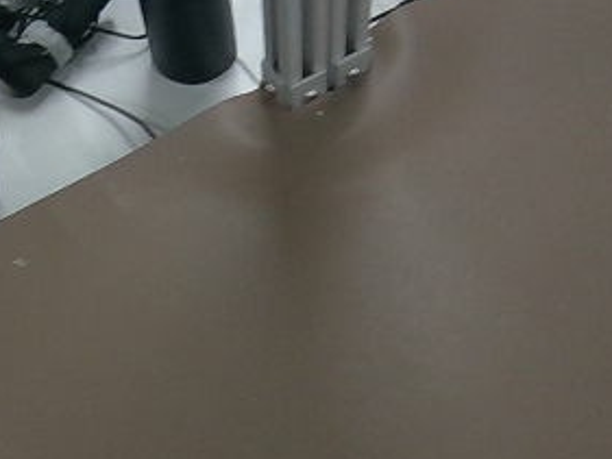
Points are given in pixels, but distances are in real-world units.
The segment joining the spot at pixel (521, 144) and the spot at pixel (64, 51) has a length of 35 cm.
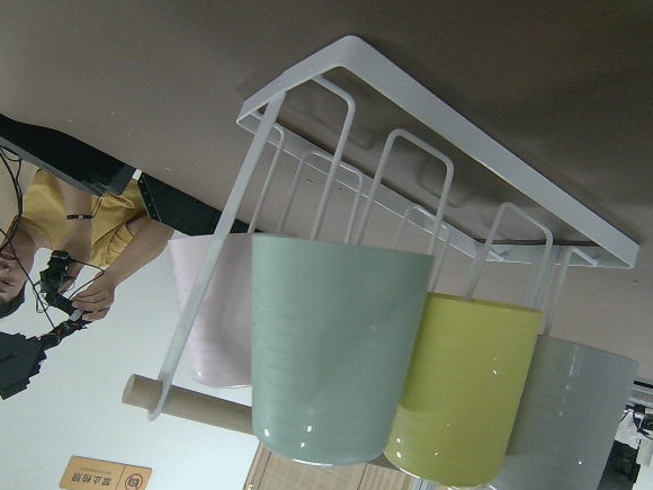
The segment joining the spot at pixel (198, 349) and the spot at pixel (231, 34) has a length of 16 cm.
